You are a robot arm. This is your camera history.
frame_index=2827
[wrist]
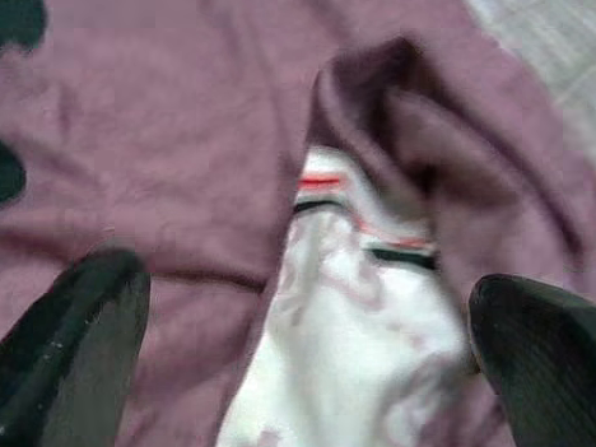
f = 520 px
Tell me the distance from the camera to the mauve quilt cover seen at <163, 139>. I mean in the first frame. 9.7 inches.
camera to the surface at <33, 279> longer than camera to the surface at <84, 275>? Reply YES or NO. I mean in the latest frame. YES.
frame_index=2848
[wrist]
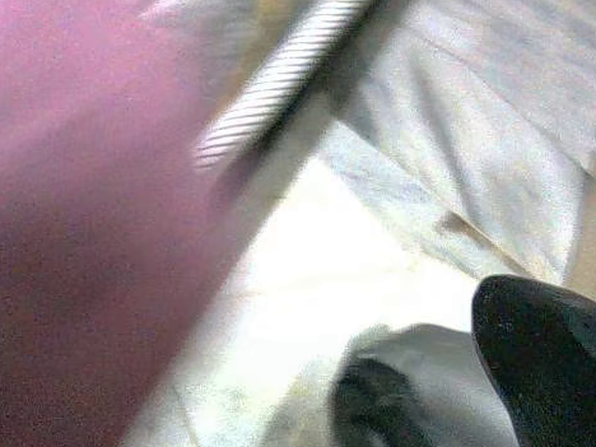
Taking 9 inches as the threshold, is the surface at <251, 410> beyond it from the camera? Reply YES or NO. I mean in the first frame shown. NO.
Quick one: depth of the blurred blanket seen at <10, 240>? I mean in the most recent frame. 2.9 inches.
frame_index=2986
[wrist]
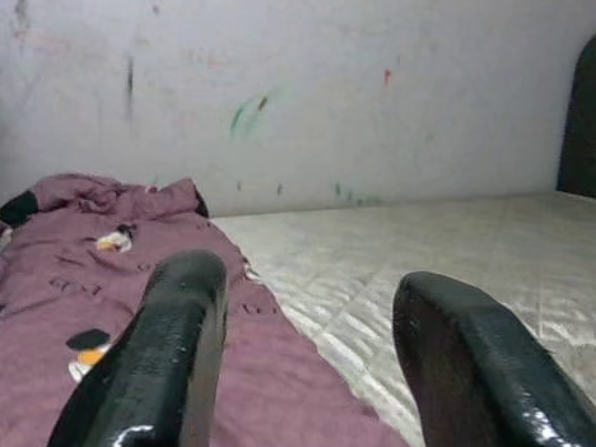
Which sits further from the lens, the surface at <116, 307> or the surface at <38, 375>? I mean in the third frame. The surface at <116, 307>.
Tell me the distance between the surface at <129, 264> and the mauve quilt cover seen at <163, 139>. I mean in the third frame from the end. 6.6 inches.
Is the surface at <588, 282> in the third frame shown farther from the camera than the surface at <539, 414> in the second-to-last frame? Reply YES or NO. YES.
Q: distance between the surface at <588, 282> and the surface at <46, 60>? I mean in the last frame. 48.6 inches.
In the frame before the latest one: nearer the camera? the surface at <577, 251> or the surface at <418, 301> The surface at <418, 301>.
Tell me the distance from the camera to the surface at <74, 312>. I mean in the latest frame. 28.9 inches.
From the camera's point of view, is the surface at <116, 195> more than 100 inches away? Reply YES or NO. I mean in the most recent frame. NO.
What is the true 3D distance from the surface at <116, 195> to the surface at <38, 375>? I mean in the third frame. 27.6 inches.
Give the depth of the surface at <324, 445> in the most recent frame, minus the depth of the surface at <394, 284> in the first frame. 11.4 inches.
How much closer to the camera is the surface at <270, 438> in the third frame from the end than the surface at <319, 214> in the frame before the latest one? 22.8 inches.
